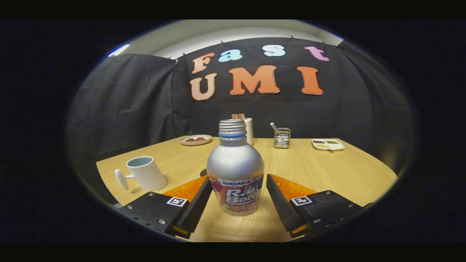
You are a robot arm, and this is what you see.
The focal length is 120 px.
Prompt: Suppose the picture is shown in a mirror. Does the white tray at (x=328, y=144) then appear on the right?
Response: no

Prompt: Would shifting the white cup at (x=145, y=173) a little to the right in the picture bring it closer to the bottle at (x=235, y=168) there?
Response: yes

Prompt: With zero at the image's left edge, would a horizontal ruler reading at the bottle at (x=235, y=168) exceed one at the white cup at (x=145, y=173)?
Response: yes

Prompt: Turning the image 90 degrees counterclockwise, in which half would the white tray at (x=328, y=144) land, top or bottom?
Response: top

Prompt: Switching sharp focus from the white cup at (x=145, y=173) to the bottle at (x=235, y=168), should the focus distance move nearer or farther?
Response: nearer

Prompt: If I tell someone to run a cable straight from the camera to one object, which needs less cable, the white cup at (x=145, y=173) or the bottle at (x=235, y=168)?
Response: the bottle

